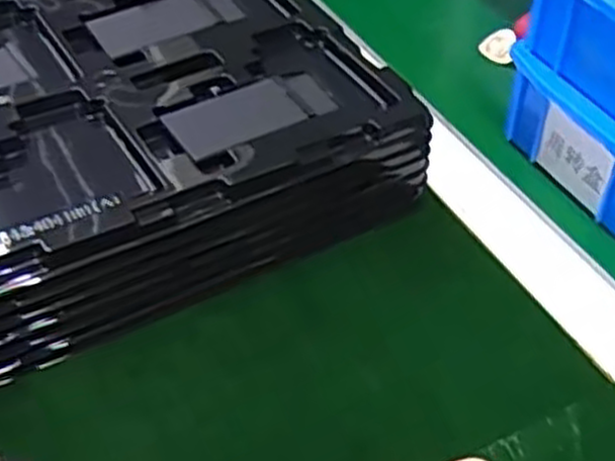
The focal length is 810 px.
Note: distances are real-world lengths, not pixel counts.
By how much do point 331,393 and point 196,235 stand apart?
9.3 centimetres

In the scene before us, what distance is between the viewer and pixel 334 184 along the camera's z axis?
1.300 ft

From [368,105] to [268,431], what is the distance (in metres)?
0.17

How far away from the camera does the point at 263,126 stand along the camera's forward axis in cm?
39.8

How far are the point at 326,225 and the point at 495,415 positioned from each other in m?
0.13

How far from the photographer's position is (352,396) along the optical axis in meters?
0.36

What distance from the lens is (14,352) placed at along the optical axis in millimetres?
355

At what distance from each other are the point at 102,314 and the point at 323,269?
0.11 meters

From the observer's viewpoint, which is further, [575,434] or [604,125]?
[604,125]

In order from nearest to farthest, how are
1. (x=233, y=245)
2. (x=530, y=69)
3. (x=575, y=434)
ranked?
(x=575, y=434)
(x=233, y=245)
(x=530, y=69)

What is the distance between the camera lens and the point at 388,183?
41.9 centimetres

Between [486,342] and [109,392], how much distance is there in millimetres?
172

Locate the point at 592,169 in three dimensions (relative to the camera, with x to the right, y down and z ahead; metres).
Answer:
(0.156, -0.033, 0.434)

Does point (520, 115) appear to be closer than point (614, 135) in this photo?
No

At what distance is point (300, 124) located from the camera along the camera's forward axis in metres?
0.40

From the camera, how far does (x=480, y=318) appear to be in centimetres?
39.0

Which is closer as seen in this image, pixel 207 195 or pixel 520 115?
pixel 207 195

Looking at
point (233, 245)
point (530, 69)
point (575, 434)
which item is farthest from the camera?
point (530, 69)

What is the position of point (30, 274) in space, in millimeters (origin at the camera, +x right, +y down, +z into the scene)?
(-109, 18, 334)

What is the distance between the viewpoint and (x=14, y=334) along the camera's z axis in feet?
1.14

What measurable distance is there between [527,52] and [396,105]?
0.10m

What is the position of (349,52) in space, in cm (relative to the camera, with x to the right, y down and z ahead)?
(2.4, -9.7, 44.6)

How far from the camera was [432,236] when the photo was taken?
1.382ft
